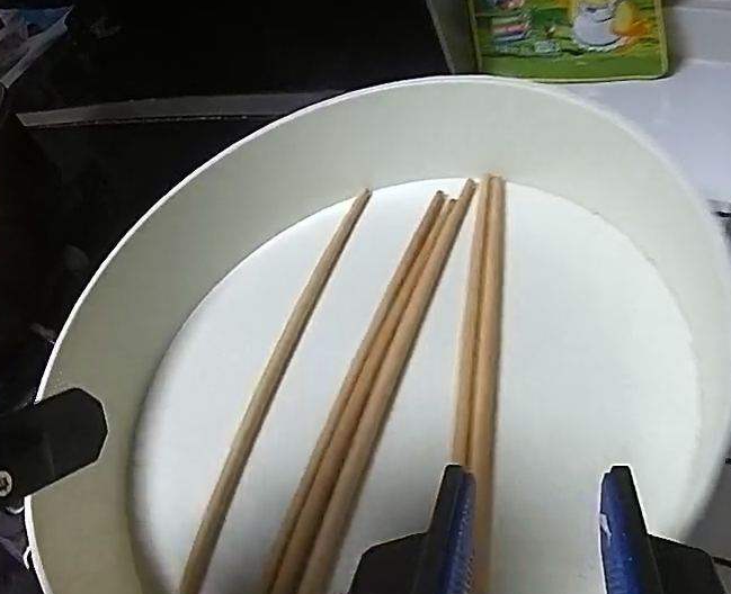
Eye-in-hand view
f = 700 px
Does the gap between the lens and point (311,507) exceed 0.4 m?

No.

Does the gap between the lens and point (416,98) exceed 0.14 m?

Yes.

How much distance separates the camera from point (571,558)? Answer in a sentence.

The range from the camera to point (571,558) is 0.215 m.

Quick one: depth of point (427,189)? Answer in a sentence.

The estimated depth of point (427,189) from the camera is 0.359 m.

how much farther is point (1,50) compared to point (331,195)
Answer in a sentence.

The depth gap between point (331,195) and the farther point (1,50) is 0.713 m.

Could you check if point (300,315) is closer to the camera than 0.1 m?

No.

